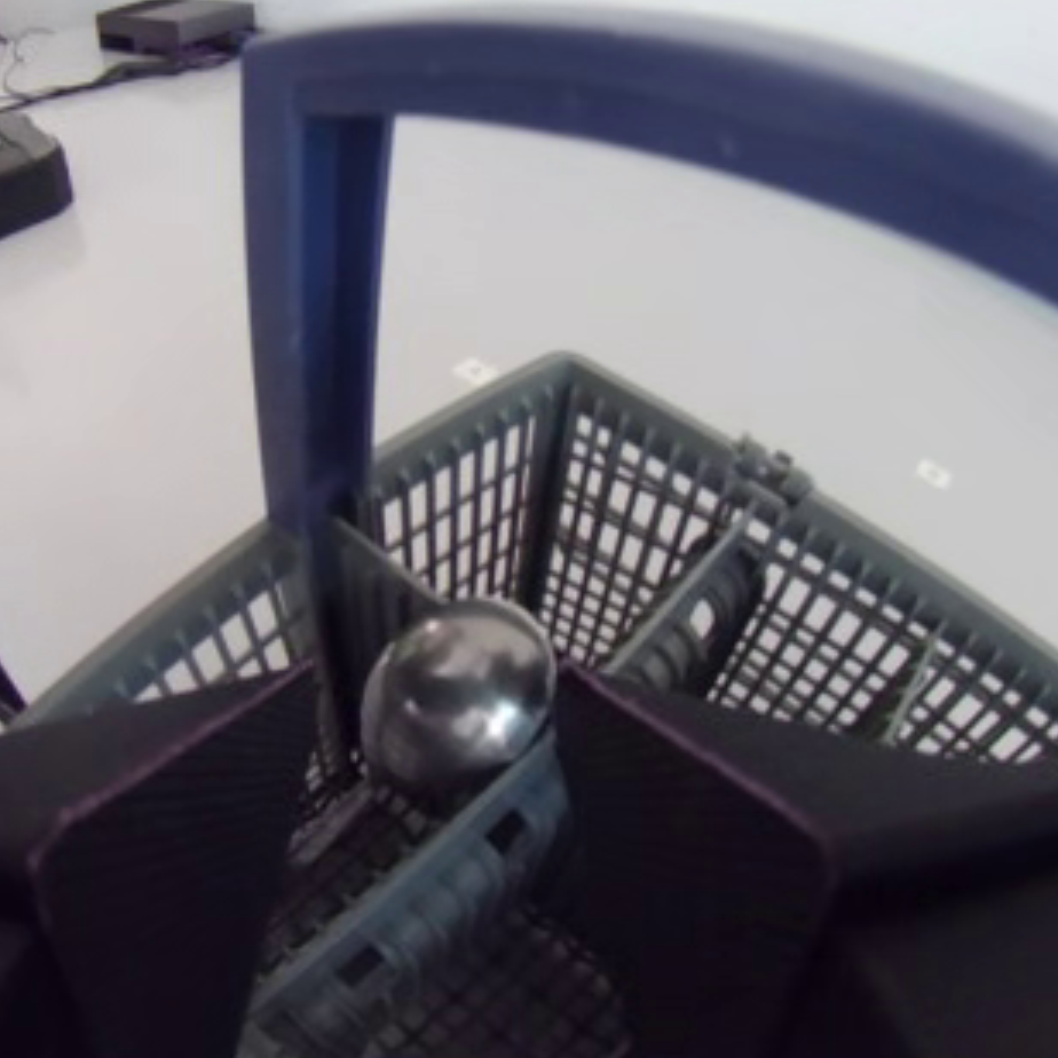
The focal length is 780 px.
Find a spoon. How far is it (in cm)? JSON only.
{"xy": [451, 688], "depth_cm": 14.2}
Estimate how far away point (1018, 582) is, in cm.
28.4
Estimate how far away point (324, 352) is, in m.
0.12
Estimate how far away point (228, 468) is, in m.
0.32
